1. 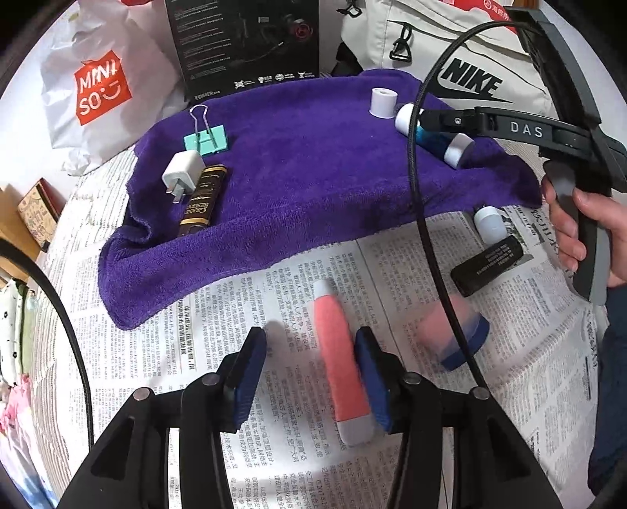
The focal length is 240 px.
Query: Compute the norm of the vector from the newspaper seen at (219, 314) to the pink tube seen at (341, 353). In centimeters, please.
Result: 7.4 cm
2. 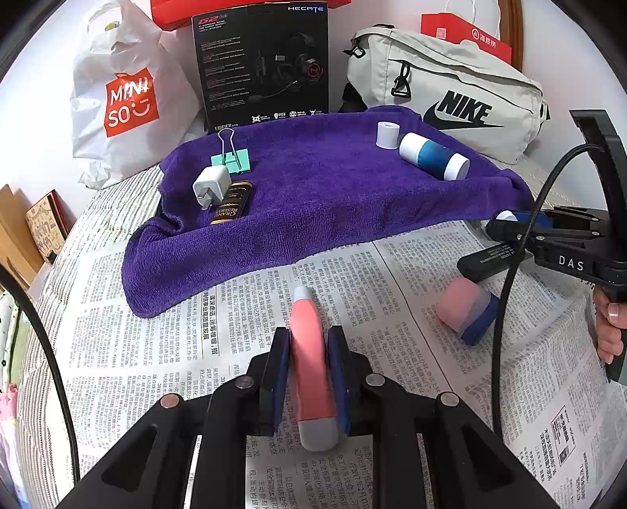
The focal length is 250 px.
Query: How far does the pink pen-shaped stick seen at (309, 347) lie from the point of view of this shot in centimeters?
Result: 10.7 cm
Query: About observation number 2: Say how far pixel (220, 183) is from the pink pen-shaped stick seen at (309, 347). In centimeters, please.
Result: 15.8 cm
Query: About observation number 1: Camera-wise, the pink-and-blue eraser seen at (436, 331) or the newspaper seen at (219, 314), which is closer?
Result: the pink-and-blue eraser
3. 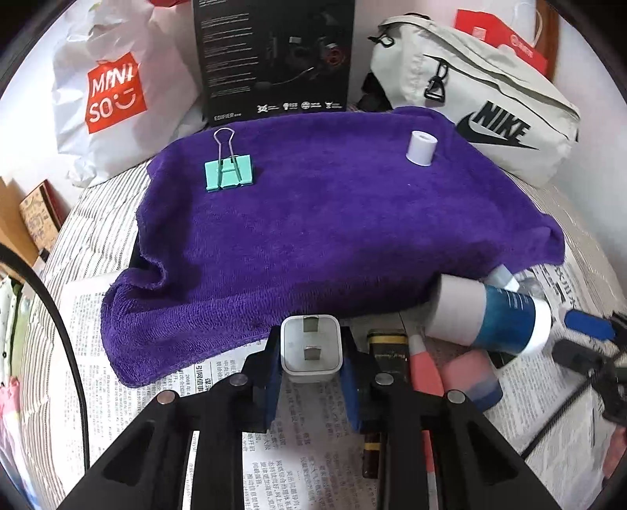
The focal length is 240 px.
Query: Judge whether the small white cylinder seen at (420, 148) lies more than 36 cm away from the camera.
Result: no
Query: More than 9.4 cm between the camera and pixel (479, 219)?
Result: yes
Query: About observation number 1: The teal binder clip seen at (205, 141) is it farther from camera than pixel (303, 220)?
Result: yes
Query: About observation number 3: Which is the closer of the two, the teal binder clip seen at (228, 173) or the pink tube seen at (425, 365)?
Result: the pink tube
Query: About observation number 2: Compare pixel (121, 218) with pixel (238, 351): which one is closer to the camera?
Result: pixel (238, 351)
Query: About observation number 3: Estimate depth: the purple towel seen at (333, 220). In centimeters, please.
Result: 17.0 cm
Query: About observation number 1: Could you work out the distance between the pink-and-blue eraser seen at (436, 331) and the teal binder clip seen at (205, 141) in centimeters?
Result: 24.3 cm
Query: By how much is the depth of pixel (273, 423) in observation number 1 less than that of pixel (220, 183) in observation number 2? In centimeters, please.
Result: 9.3 cm
